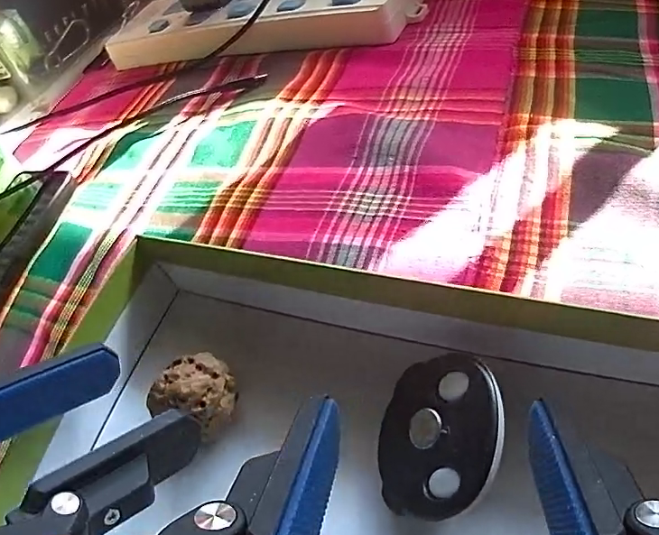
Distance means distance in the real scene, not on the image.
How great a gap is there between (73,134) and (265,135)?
0.608ft

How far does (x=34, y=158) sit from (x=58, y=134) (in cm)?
2.6

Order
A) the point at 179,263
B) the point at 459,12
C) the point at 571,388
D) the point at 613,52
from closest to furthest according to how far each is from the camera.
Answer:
the point at 571,388 < the point at 179,263 < the point at 613,52 < the point at 459,12

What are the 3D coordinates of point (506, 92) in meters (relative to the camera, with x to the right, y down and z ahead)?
(0.083, -0.085, 0.248)

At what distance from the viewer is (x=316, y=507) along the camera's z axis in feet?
0.314

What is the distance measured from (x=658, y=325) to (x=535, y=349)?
39 millimetres

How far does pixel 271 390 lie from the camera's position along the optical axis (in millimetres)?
185

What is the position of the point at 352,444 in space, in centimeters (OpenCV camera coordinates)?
(0.6, 5.4, 16.3)

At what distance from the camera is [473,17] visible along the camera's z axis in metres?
0.301

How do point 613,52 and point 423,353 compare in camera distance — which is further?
point 613,52

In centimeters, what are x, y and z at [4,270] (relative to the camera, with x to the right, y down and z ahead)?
(-19.5, 0.1, 28.9)

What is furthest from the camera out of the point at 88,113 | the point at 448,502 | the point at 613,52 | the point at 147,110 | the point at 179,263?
the point at 88,113

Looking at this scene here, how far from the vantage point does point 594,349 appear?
138mm

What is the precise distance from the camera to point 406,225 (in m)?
0.212

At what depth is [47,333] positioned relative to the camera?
0.808ft

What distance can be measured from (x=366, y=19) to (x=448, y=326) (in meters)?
0.211

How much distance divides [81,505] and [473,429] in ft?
0.316

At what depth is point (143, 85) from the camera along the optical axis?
384mm

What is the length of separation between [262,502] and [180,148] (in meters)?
0.251

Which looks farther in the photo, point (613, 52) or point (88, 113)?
point (88, 113)

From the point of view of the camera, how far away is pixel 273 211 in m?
0.241

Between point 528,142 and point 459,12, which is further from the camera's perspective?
point 459,12

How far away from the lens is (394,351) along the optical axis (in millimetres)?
178
